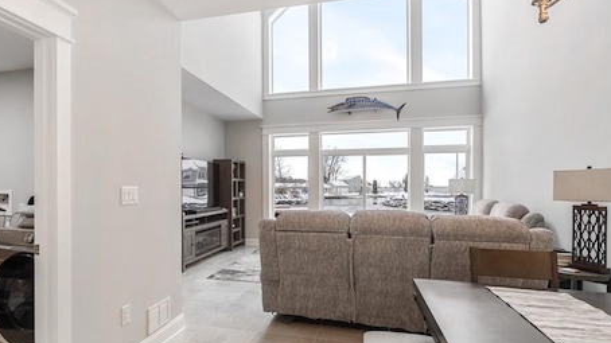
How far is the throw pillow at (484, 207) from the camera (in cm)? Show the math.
Opposite edges: (470, 214), (498, 200)
Actual size ≈ 44.5 cm
Size in the image = √((498 − 470)² + (214 − 200)²) = 31 px
Focal length ≈ 350 px
Depth = focal length × actual size / size in the image = 350 × 44.5 / 31 = 502.4 cm
